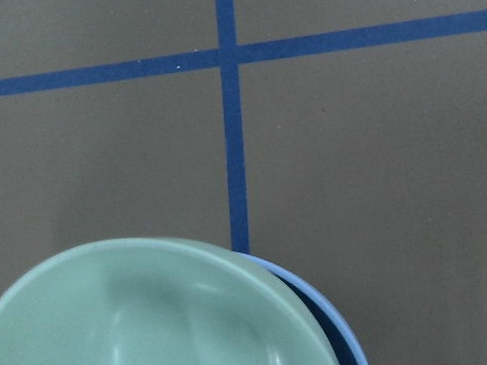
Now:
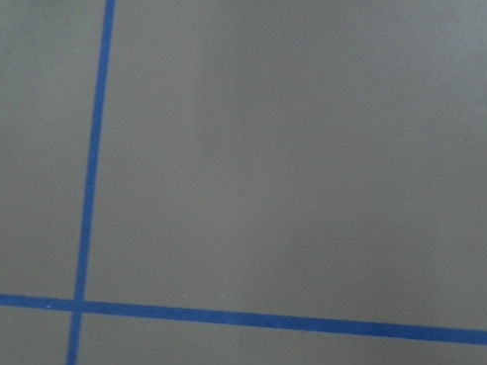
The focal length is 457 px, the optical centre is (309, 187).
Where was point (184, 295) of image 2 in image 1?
[410, 2]
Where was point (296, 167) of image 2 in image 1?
out of view
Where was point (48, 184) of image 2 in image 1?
out of view
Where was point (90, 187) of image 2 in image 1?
out of view
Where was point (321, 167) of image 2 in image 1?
out of view
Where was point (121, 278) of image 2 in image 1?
out of view
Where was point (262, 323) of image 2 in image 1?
out of view
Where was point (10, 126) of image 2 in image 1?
out of view
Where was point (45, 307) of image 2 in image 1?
[169, 71]
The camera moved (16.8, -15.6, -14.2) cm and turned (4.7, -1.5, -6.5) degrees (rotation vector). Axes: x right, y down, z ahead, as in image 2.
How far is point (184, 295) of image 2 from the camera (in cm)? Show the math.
In image 1: (410, 2)
Lens distortion: small
Without the rotation = (410, 2) rotated by (-4.7, 1.5, 6.5) degrees = (437, 56)
Parallax in x = 437 − 184 = 253 px
Pixels from centre = 437 − 309 = 128 px
Depth = (focal length × move right − pixels from centre × move ahead) ÷ parallax = (457 × 16.8 − 128 × (-14.2)) ÷ 253 = (7677.6 − (-1817.6)) ÷ 253 = 9495.2 ÷ 253 = 37.5 cm
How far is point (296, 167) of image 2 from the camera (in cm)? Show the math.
In image 1: out of view, so can't triangulate
Estimated depth ≈ 36.9 cm
